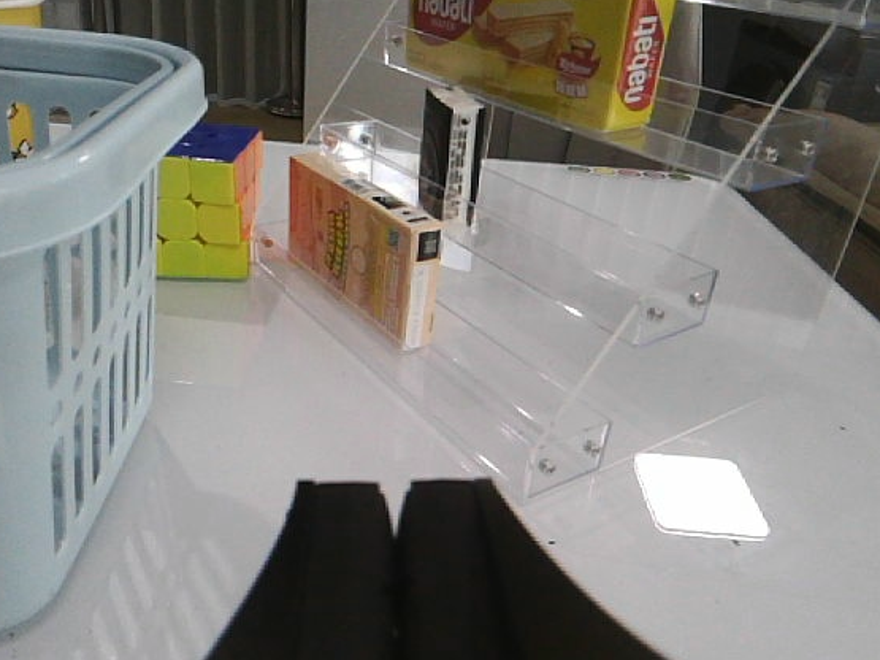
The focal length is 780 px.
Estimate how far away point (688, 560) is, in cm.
35.9
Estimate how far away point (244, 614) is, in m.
0.081
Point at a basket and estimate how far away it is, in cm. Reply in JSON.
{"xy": [16, 265], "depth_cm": 21.3}
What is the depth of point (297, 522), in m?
0.099
